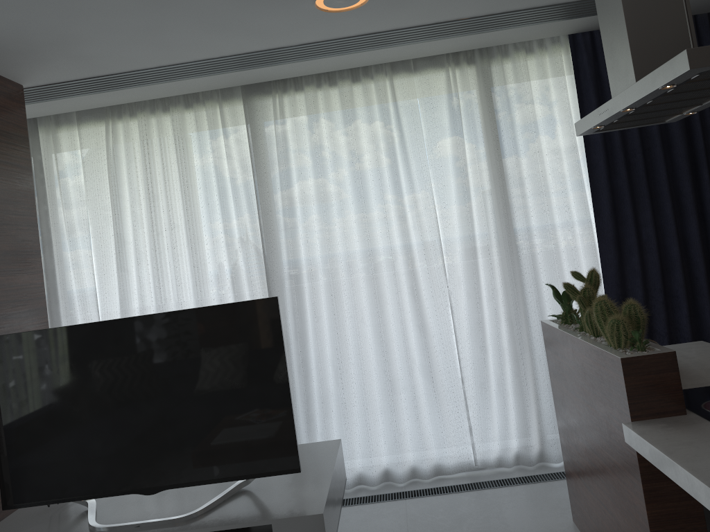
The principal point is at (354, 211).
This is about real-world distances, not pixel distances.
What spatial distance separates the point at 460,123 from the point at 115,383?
2.40 metres

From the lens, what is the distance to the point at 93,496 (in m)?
2.46

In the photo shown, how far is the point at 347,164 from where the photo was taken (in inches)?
153

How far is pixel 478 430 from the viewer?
12.1ft

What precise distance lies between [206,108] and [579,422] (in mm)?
2778

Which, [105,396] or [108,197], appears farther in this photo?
[108,197]

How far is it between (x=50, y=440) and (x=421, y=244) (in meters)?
2.21

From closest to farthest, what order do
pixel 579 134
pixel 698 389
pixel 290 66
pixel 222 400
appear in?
1. pixel 698 389
2. pixel 222 400
3. pixel 579 134
4. pixel 290 66

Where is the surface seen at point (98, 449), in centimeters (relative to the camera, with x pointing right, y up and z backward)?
(-104, -96, -248)

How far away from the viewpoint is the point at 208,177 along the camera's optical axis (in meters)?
3.90

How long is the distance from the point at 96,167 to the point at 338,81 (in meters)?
1.65

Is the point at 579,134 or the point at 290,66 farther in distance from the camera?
the point at 290,66

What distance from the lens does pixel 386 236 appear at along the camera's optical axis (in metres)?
3.79

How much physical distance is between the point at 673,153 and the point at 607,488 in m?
2.19

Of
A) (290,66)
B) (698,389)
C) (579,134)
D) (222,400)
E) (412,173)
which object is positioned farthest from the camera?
(412,173)

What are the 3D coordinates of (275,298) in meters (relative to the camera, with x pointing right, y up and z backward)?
(-0.32, -0.35, -2.48)

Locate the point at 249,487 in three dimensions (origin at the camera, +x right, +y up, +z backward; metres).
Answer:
(-0.44, -1.17, -2.59)

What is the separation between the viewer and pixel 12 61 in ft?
9.60

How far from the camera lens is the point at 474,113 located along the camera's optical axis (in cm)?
384

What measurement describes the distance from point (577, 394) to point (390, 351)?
1395 millimetres

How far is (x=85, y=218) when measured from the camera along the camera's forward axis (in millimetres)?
3926

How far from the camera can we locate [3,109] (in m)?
3.05

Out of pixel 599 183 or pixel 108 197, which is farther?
pixel 108 197
